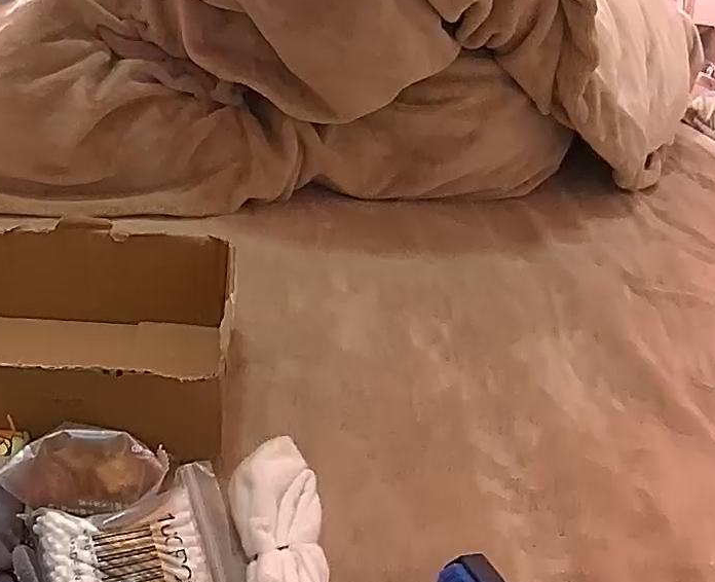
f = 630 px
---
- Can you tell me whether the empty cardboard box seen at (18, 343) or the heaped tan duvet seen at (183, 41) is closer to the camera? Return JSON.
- {"value": "empty cardboard box"}
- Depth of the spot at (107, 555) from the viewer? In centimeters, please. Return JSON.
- {"value_cm": 23.1}
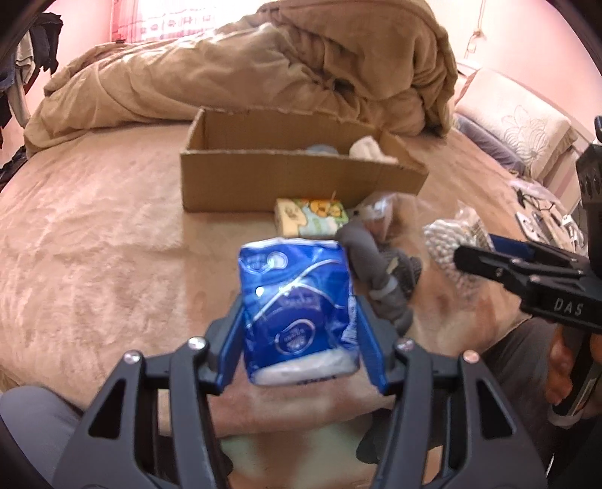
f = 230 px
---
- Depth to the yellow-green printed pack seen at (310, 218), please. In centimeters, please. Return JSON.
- {"value_cm": 19.8}
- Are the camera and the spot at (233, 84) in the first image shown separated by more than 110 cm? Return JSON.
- {"value": false}
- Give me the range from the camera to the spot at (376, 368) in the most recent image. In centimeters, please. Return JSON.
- {"value_cm": 7.3}
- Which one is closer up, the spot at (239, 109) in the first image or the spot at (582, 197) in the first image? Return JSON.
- {"value": "spot at (239, 109) in the first image"}
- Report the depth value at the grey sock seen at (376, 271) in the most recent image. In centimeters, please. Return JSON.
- {"value_cm": 17.0}
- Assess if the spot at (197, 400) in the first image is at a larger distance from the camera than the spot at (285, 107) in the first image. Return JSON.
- {"value": false}
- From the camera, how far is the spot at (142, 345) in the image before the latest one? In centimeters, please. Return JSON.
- {"value_cm": 38.3}
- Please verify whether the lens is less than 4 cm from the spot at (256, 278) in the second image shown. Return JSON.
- {"value": false}
